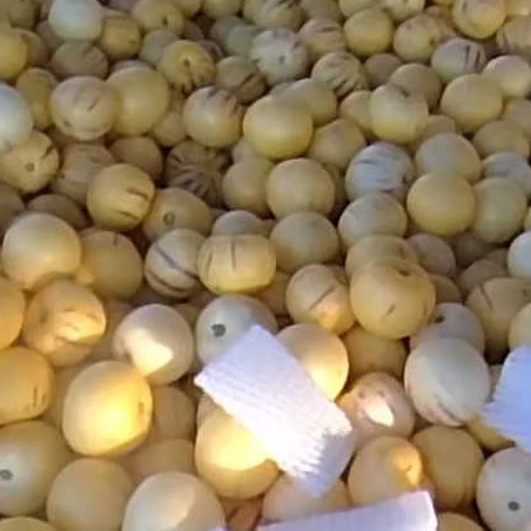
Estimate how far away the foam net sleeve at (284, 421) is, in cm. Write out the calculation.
Endpoints: (226, 349), (345, 469)
Physical size ≈ 10.3 cm
Size in the image = √((345 - 226)² + (469 - 349)²) = 169 px
Focal length ≈ 930 px
Distance = focal length × physical size / size in the image = 930 × 10.3 / 169 = 56.7 cm
